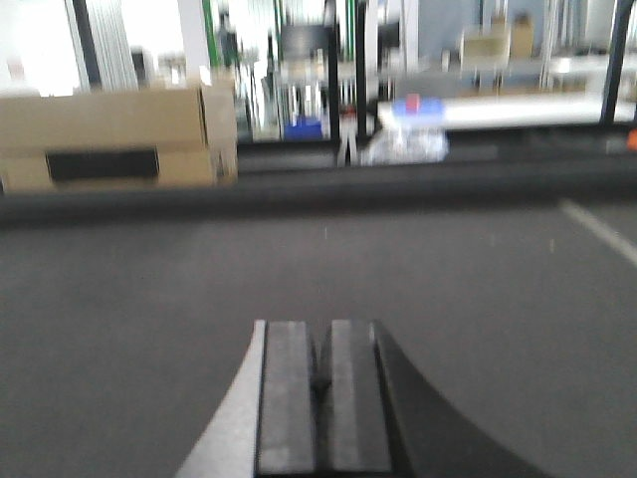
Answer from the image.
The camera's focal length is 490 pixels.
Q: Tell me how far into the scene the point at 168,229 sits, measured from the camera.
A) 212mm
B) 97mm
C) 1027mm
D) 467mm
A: C) 1027mm
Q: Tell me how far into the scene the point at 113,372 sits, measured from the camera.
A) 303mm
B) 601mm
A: B) 601mm
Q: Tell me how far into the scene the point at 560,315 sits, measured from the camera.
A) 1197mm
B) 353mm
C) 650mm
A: C) 650mm
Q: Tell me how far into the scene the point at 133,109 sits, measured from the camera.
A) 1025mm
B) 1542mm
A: A) 1025mm
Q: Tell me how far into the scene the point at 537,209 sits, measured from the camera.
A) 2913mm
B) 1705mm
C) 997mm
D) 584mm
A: C) 997mm
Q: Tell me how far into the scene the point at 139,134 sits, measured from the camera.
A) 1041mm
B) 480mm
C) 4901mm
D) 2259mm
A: A) 1041mm
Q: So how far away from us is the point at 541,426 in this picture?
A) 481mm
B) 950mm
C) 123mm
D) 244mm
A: A) 481mm
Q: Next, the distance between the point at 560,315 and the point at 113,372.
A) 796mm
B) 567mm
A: B) 567mm
